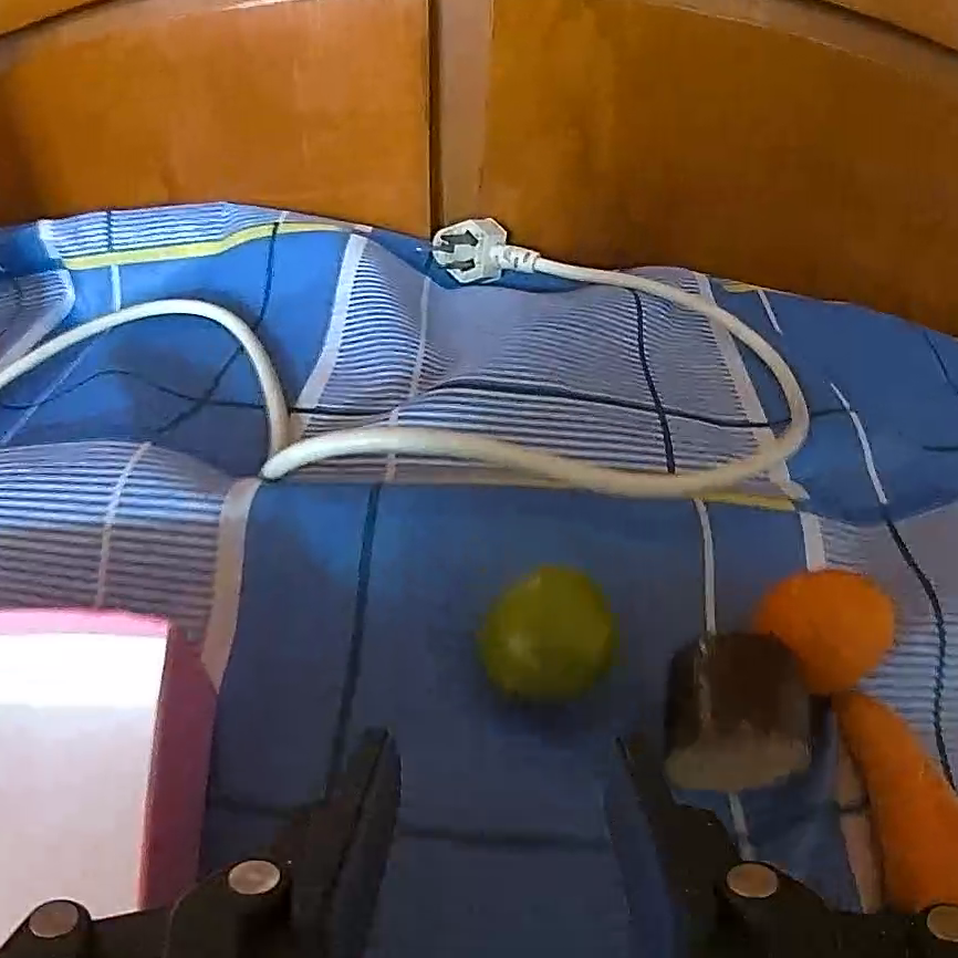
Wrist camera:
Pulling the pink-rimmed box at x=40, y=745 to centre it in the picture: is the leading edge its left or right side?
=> right
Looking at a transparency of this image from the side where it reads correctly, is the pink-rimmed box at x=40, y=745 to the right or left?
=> left
